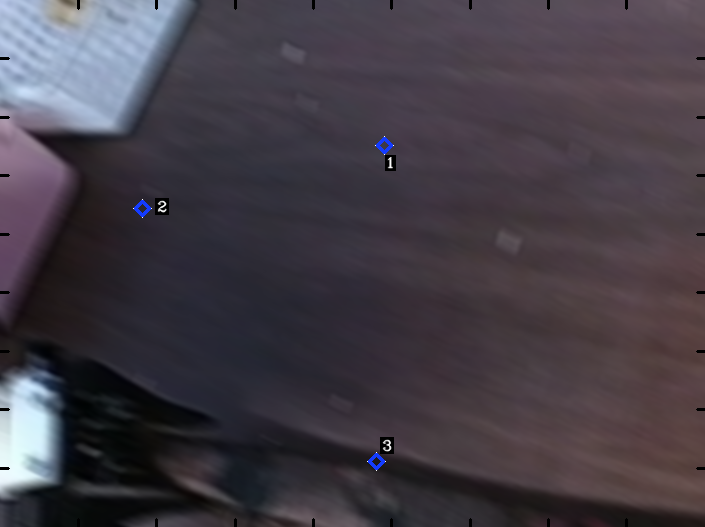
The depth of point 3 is 0.412 m.
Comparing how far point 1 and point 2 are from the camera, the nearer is point 1.
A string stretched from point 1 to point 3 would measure 0.181 m.
